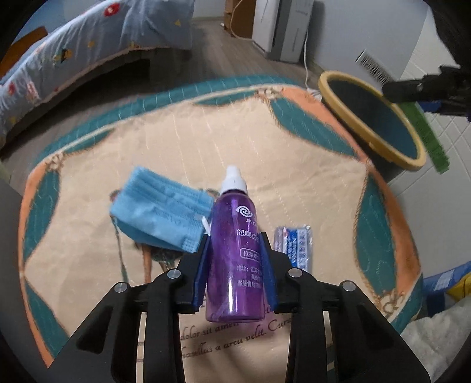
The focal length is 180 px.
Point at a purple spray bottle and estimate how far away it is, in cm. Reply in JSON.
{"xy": [235, 253], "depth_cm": 9.2}
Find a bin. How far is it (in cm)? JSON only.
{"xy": [347, 79], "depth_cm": 28.3}
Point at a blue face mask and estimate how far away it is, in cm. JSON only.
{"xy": [160, 209], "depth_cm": 12.7}
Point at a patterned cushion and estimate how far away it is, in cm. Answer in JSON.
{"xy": [294, 165], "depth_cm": 17.8}
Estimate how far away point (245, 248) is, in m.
0.10
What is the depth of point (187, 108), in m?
0.20
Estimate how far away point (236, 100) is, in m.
0.21
